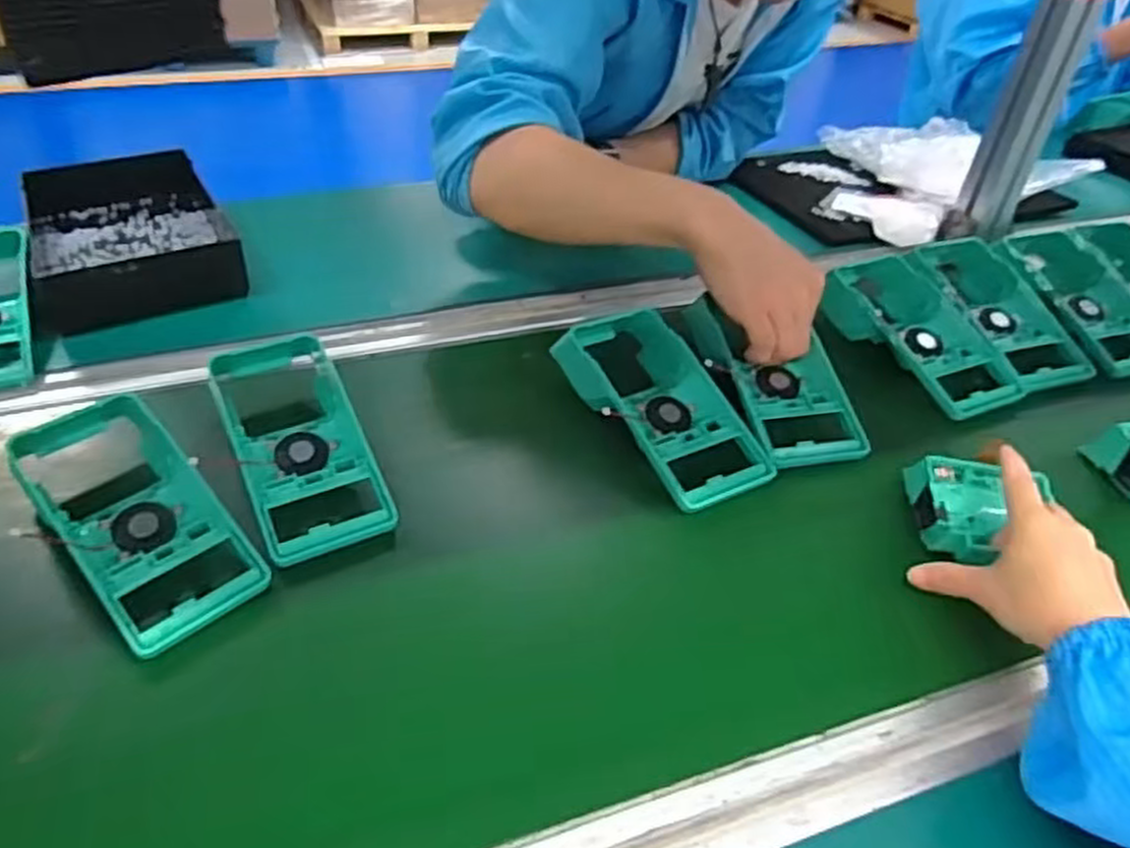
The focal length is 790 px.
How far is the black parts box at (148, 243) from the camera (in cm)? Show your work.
Edges: (27, 278), (241, 242)
Actual size ≈ 20.5 cm
Size in pixels = sqrt((241 - 27)^2 + (278 - 242)^2) = 217 px
Distance = focal length * actual size / size in pixels = 790 * 20.5 / 217 = 74.6 cm
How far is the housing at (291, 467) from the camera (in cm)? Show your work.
Edges: (266, 344), (338, 551)
Actual size ≈ 14.7 cm
Size in pixels = sqrt((338 - 266)^2 + (551 - 344)^2) = 219 px
Distance = focal length * actual size / size in pixels = 790 * 14.7 / 219 = 53.0 cm
